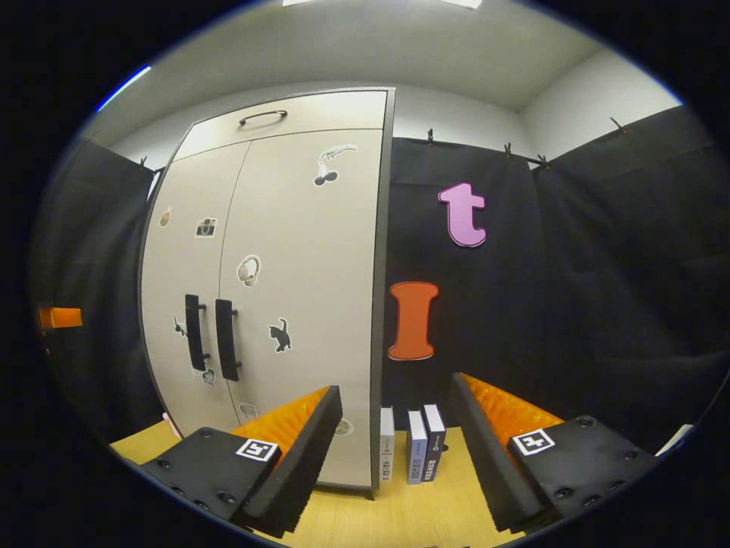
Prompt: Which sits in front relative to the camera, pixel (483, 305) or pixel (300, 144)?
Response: Pixel (300, 144).

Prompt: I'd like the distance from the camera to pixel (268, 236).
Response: 34.6 cm.

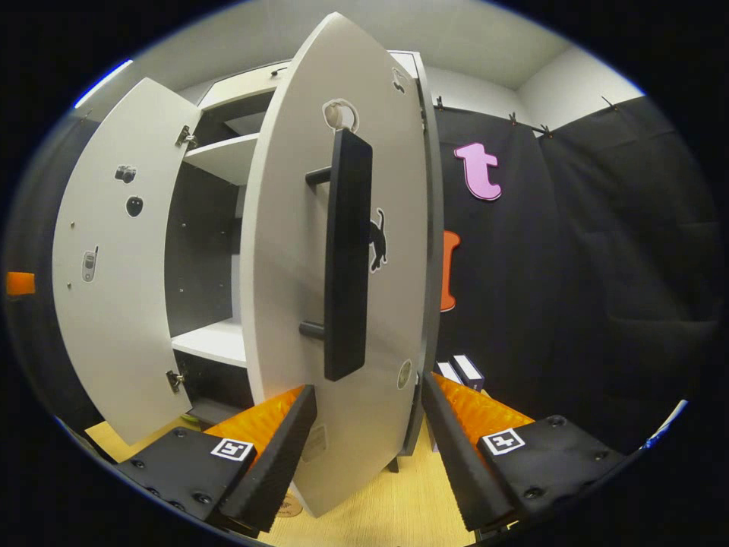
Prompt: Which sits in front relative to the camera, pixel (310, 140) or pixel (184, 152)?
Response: Pixel (310, 140).

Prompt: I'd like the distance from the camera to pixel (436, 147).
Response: 29.1 cm.

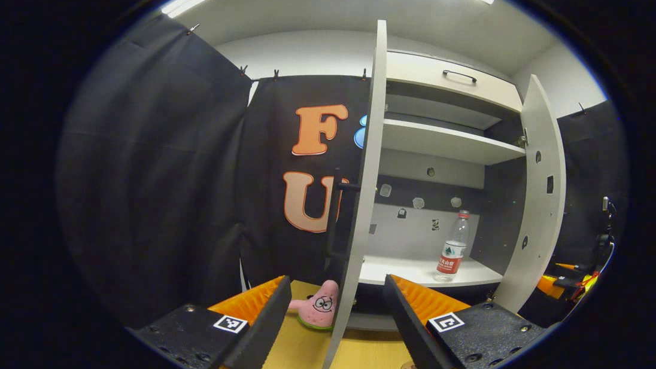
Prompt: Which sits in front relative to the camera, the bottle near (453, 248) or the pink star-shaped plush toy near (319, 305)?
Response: The bottle.

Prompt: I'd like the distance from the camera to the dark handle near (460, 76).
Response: 40.1 cm.

